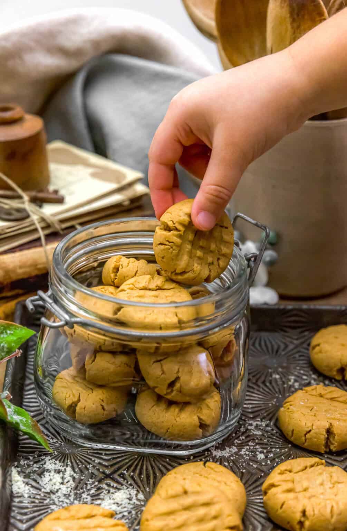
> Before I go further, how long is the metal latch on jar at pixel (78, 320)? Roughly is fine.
I'd say 13 cm.
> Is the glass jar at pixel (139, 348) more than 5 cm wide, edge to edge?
yes
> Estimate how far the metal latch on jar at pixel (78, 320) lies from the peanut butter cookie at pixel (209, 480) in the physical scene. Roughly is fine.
About 10 cm apart.
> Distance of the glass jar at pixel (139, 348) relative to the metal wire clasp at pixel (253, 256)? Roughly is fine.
Roughly 10 cm in a straight line.
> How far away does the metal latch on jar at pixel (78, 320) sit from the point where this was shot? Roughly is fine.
Roughly 43 cm.
